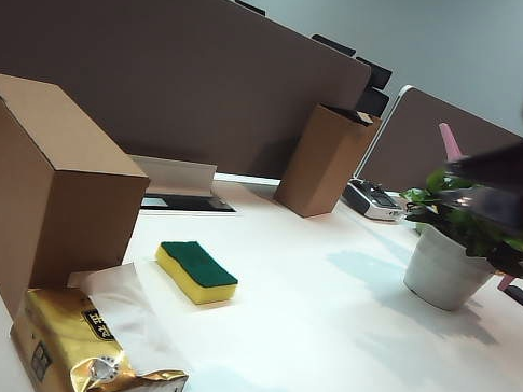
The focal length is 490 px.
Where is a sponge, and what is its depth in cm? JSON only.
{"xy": [204, 281], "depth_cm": 63.1}
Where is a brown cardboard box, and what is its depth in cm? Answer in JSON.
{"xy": [51, 193], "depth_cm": 40.3}
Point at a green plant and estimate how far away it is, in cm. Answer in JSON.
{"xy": [521, 254], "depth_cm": 82.0}
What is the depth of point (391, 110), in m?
1.40
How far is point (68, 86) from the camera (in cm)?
75.3
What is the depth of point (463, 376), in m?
0.75
